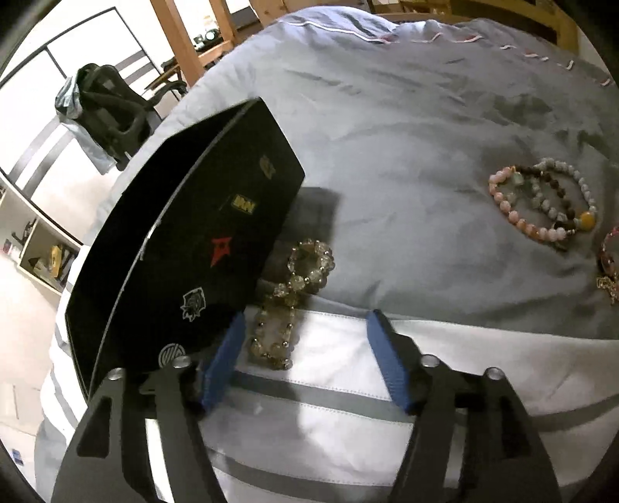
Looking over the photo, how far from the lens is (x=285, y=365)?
0.112 m

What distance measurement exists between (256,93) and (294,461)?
34.9 cm

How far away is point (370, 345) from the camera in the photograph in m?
0.098

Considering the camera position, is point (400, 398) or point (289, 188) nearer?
point (400, 398)

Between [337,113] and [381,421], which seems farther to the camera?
[337,113]

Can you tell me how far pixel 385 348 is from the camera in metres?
0.087

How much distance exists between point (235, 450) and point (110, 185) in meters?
2.143

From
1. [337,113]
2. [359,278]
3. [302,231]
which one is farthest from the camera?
[337,113]

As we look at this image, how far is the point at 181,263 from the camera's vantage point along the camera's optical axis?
0.085 metres

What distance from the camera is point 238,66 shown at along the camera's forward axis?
26.5cm

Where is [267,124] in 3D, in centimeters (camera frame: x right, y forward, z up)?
(-2.1, 11.1, 7.0)

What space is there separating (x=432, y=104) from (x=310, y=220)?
0.553 feet

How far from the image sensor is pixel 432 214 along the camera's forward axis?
0.417ft

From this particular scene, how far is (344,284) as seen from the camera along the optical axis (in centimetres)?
12.4

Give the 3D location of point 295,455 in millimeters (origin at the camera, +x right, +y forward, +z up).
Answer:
(-5, 79, -88)

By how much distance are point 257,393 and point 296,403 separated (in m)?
0.024

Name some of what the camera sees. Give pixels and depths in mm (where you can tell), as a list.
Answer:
- clear bead bracelet (288, 305)
- smooth black box (201, 247): 92 mm

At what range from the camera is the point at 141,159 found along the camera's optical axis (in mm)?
219
